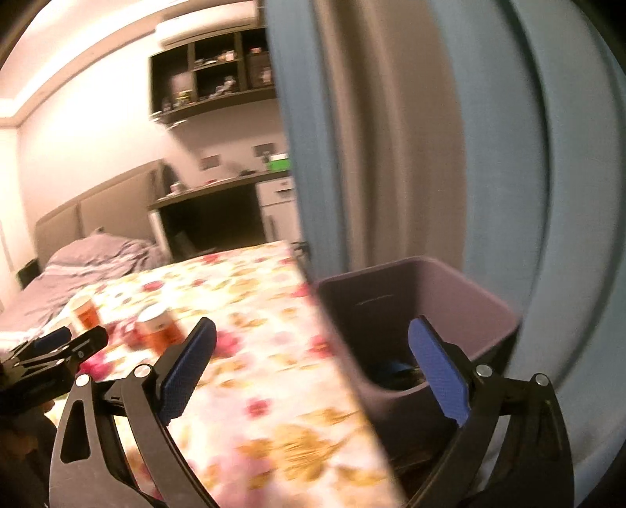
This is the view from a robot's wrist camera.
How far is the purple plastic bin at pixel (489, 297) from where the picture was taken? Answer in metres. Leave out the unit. 0.265
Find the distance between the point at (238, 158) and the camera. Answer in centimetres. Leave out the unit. 178.1
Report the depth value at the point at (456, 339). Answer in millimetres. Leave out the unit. 332
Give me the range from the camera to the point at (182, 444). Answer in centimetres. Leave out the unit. 16.9
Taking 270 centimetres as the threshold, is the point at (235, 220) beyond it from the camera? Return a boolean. false
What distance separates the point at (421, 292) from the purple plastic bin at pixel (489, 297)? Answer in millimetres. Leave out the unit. 154
